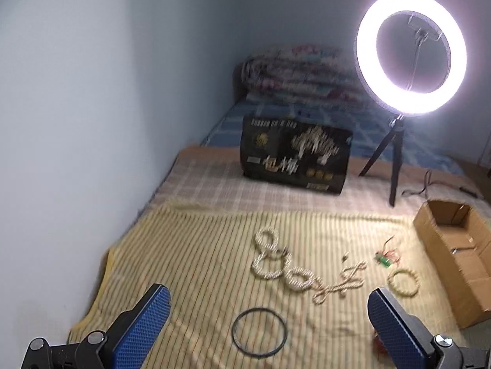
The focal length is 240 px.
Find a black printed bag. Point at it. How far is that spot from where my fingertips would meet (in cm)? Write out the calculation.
Where the fingertips would meet: at (266, 282), depth ≈ 13.1 cm
Black printed bag: at (293, 159), depth ≈ 50.0 cm
Forward = object depth - fingertip depth = 50.0 - 13.1 = 36.9 cm
Right of the fingertips ≈ 5.8 cm
Down from the fingertips ≈ -16.3 cm
Straight-line distance = √(forward² + right² + down²) = √(36.9² + 5.8² + (-16.3)²) = 40.8 cm
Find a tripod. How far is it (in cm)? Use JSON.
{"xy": [410, 55], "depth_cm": 32.9}
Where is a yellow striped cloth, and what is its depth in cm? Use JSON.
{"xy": [196, 368], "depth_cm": 24.6}
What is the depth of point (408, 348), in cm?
6.6
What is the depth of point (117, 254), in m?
0.356
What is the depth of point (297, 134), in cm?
47.9
